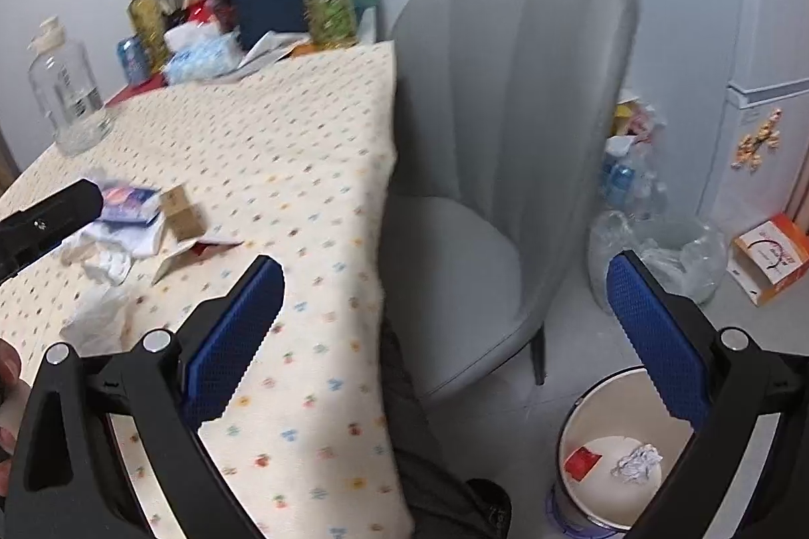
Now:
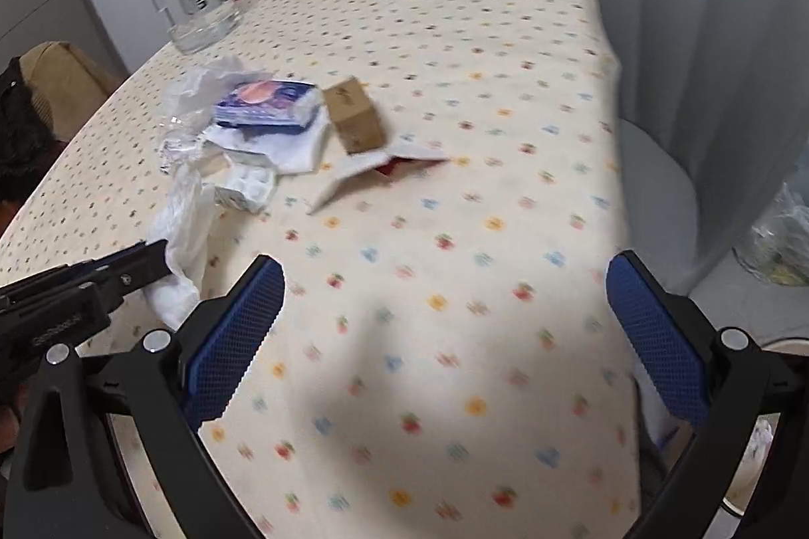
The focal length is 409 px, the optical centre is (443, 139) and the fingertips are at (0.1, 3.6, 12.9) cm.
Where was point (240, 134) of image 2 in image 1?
[106, 228]
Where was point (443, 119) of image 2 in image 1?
[243, 214]
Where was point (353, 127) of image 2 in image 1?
[176, 222]
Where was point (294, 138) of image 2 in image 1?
[143, 231]
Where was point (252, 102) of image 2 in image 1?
[112, 203]
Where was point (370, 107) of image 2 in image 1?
[187, 208]
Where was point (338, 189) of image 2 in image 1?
[169, 266]
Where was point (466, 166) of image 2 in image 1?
[251, 247]
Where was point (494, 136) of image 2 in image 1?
[273, 225]
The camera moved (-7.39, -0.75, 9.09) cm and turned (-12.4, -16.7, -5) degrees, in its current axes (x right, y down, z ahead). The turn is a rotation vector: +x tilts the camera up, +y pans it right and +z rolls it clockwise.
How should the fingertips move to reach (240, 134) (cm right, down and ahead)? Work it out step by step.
In image 1: (106, 228)
Lens distortion: too large to triangulate
Depth by eye ≈ 26.9 cm
Right of the camera ≈ -14.6 cm
Down from the camera ≈ -0.3 cm
From the fingertips = (right, down, depth) − fingertips = (-14.6, -0.3, 26.9) − (0.1, 3.6, 12.9) = (-14.7, -3.9, 14.0) cm
Between the fingers? no
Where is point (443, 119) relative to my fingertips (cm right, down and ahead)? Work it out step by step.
In image 1: (243, 214)
Lens distortion: too large to triangulate
Depth by eye ≈ 26.5 cm
Right of the camera = (x − centre x) × depth ÷ focal length = (443 − 443) × 26.5 ÷ 409 = 0.0 cm
Down from the camera = (y − centre y) × depth ÷ focal length = (119 − 139) × 26.5 ÷ 409 = -1.3 cm
From the fingertips = (right, down, depth) − fingertips = (0.0, -1.3, 26.5) − (0.1, 3.6, 12.9) = (-0.1, -4.9, 13.6) cm
Between the fingers? no
